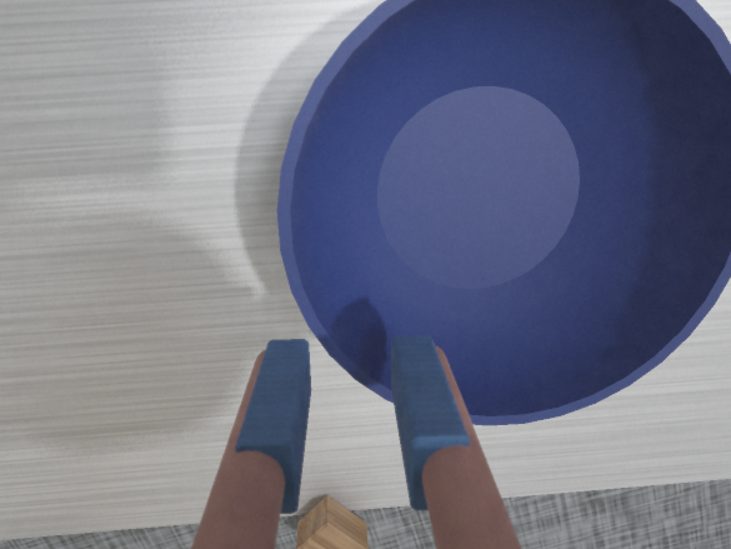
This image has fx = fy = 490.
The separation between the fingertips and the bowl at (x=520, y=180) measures 8 cm.
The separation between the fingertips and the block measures 9 cm.
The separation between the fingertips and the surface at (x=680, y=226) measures 10 cm.
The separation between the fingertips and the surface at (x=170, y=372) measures 8 cm.
